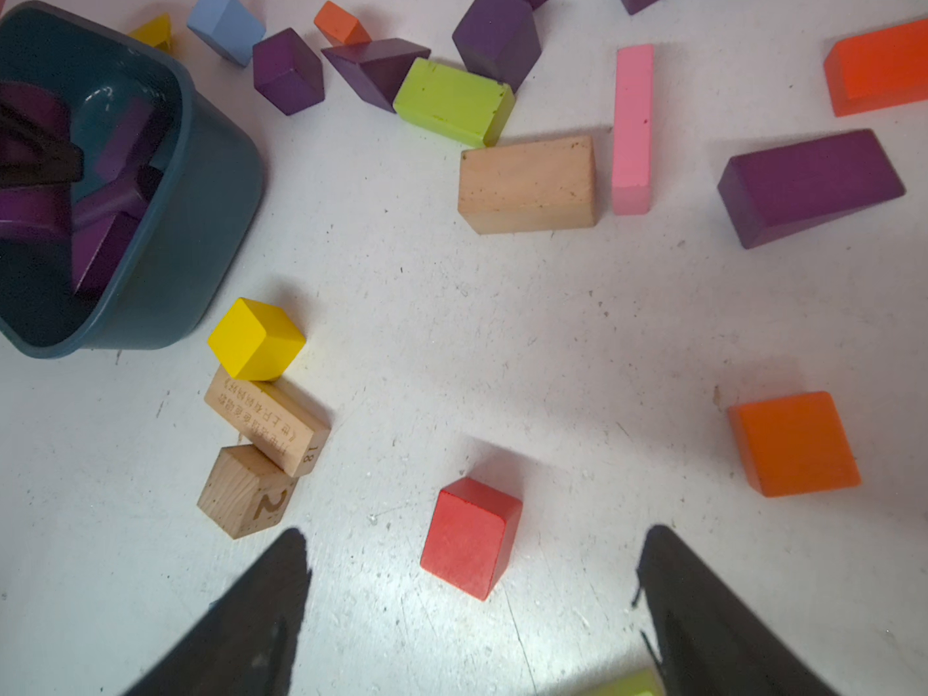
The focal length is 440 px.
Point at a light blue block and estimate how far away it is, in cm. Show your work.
Pixel: (225, 25)
Opposite edges: (212, 48), (241, 3)
Apparent size = √((241 − 212)² + (48 − 3)²) = 54 px
Physical size ≈ 3.4 cm
Depth = focal length × physical size ÷ apparent size = 440 × 3.4 ÷ 54 = 27.7 cm
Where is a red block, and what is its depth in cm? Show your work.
Pixel: (475, 513)
Opposite edges: (430, 526), (511, 549)
Apparent size = √((511 − 430)² + (549 − 526)²) = 84 px
Physical size ≈ 3.4 cm
Depth = focal length × physical size ÷ apparent size = 440 × 3.4 ÷ 84 = 17.8 cm
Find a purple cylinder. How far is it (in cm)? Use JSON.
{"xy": [20, 213], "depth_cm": 21.0}
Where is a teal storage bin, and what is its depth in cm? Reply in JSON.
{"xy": [50, 49], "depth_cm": 32.2}
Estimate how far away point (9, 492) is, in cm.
31.7
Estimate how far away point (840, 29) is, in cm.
19.4
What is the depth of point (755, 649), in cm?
6.2
